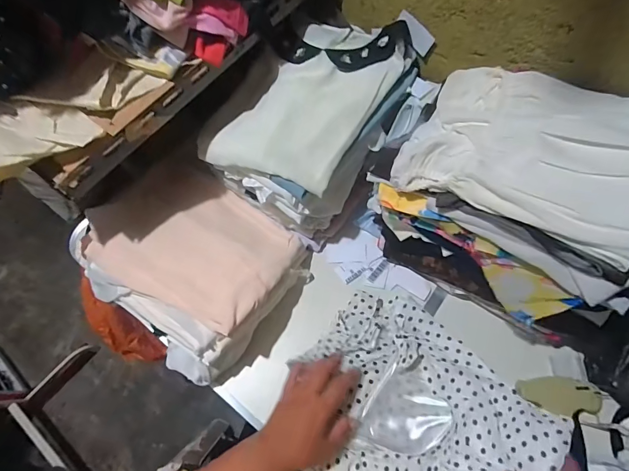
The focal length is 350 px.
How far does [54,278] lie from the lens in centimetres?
133.4

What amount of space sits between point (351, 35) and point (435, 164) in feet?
0.971

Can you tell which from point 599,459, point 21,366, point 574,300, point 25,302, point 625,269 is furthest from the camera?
point 25,302

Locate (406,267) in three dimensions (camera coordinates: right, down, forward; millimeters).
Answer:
(163, 56, 619)

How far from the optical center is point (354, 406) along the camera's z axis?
0.506 metres

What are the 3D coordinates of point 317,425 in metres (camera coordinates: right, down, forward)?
(0.004, 0.237, 0.434)

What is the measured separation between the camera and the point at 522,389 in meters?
0.524

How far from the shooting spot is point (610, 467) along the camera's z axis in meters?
0.471

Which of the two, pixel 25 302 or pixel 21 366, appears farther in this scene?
pixel 25 302

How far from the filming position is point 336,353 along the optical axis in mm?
531

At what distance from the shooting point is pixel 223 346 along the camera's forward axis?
48.3cm

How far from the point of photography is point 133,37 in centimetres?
45.2

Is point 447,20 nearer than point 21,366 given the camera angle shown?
Yes

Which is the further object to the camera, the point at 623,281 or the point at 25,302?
the point at 25,302

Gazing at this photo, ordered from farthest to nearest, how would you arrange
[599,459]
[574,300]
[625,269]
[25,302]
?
1. [25,302]
2. [599,459]
3. [574,300]
4. [625,269]

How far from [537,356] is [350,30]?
2.042 feet

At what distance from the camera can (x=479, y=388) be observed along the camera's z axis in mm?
520

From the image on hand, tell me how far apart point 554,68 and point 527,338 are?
1.364 ft

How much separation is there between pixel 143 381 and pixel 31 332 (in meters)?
0.490

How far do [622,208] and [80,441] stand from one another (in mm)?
1555

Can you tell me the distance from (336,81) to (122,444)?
1.307 m

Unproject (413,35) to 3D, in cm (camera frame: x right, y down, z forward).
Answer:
(16.1, -32.6, 56.9)

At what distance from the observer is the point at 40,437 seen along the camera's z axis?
112.4 centimetres
